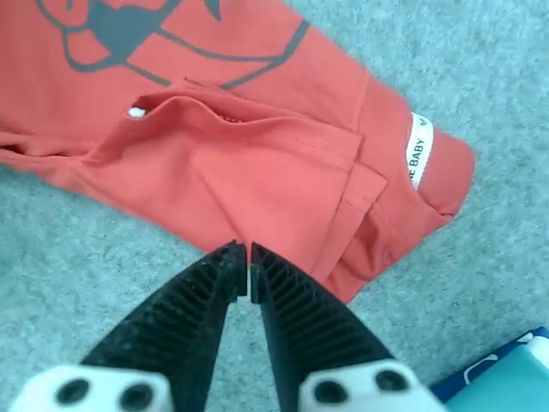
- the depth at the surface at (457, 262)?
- That's 22.1 centimeters.
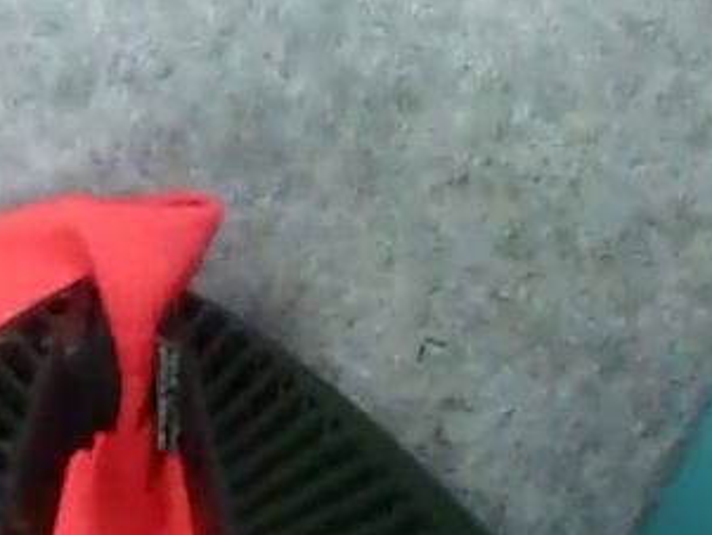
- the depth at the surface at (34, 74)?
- That's 13.6 centimeters.
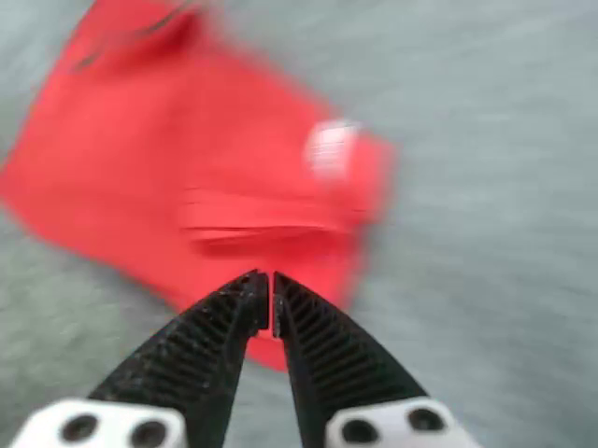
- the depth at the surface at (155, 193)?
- That's 21.3 centimeters.
